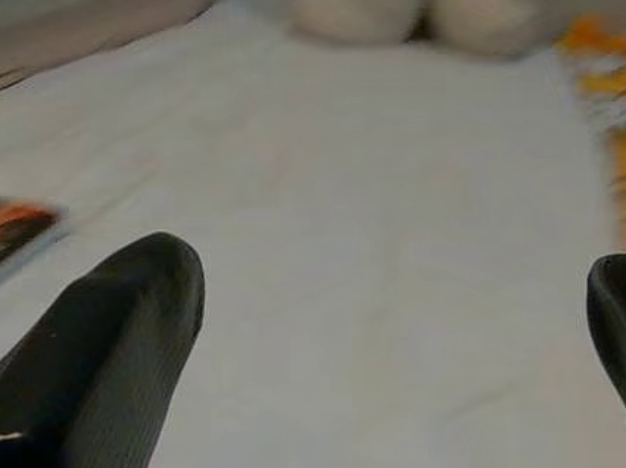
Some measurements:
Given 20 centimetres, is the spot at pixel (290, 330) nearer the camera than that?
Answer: No.
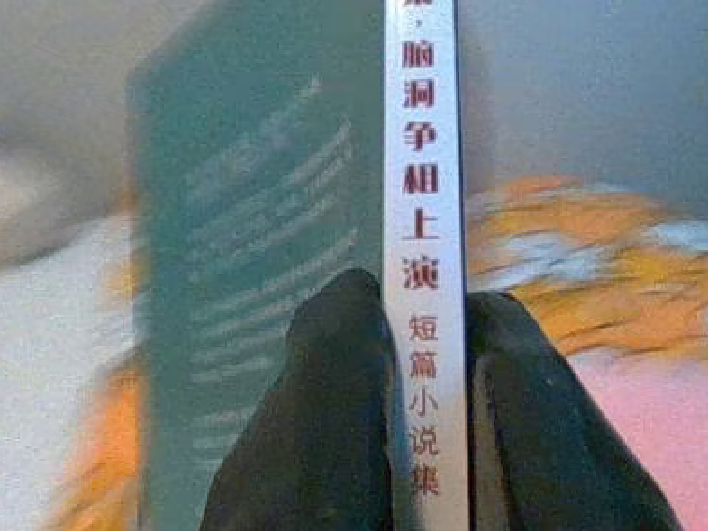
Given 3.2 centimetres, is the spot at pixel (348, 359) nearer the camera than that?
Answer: No.
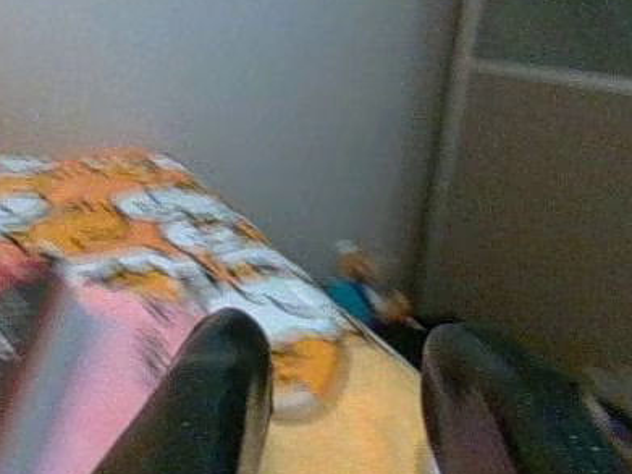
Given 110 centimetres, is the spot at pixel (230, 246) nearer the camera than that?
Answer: Yes.
